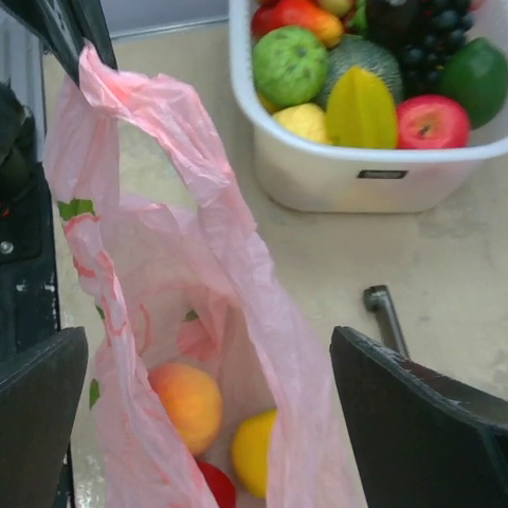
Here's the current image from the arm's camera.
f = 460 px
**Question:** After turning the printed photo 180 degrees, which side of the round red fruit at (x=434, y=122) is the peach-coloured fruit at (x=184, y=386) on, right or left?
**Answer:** right

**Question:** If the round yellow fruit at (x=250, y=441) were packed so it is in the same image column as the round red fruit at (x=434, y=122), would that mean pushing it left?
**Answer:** no

